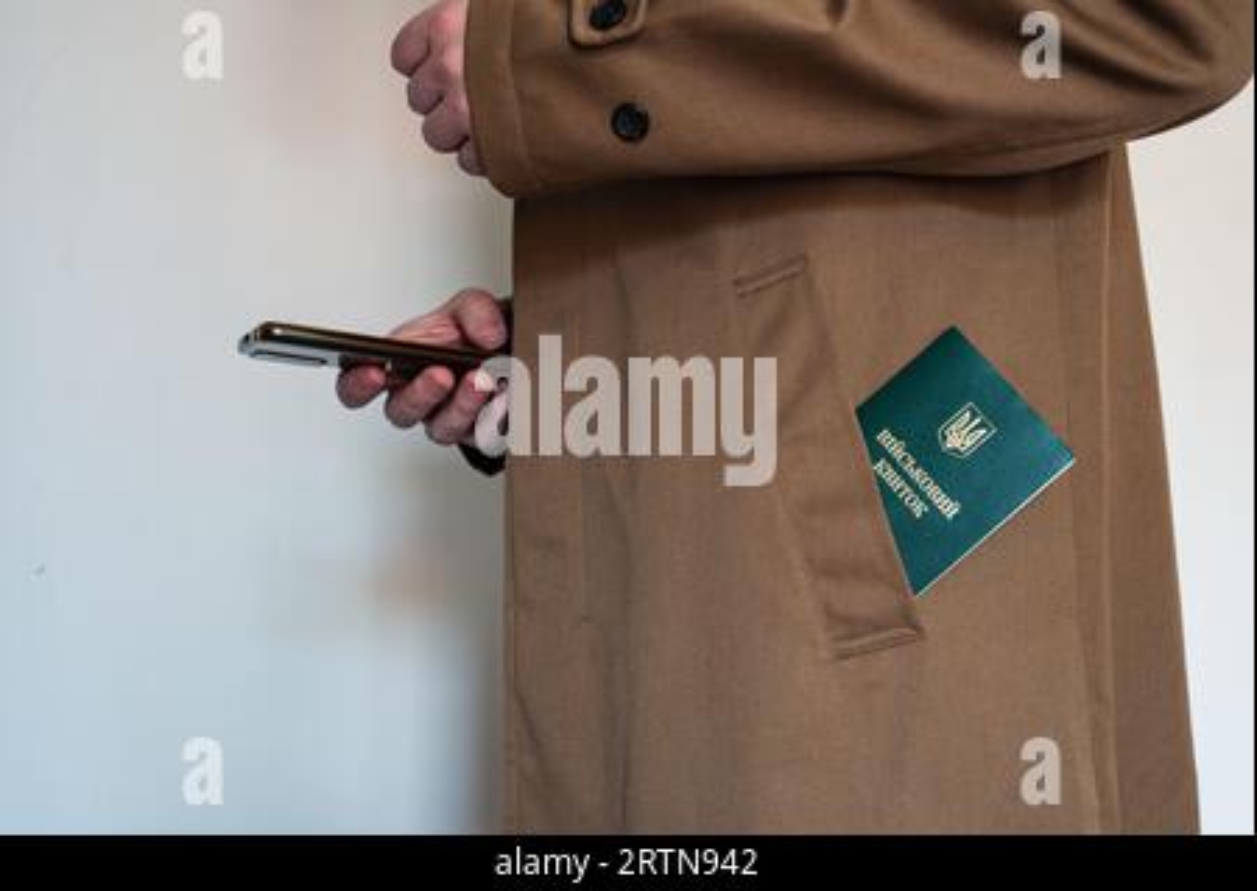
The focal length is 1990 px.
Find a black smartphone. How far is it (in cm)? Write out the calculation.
Location: (353, 350)
Edges: (241, 339), (490, 358)
Size in the image = sqrt((490 - 241)^2 + (358 - 339)^2) = 250 px
Real size ≈ 13.4 cm
Distance = focal length * real size / size in the image = 1990 * 13.4 / 250 = 106.7 cm
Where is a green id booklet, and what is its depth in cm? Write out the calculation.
Location: (953, 456)
Edges: (923, 593), (959, 330)
Size in the image = sqrt((959 - 923)^2 + (593 - 330)^2) = 265 px
Real size ≈ 13.0 cm
Distance = focal length * real size / size in the image = 1990 * 13.0 / 265 = 97.6 cm
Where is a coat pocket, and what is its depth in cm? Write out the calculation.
Location: (825, 467)
Edges: (769, 266), (872, 649)
Size in the image = sqrt((872 - 769)^2 + (649 - 266)^2) = 397 px
Real size ≈ 19.3 cm
Distance = focal length * real size / size in the image = 1990 * 19.3 / 397 = 96.7 cm
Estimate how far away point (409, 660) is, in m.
1.46
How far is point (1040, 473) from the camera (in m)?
0.97
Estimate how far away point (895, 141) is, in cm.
94.0
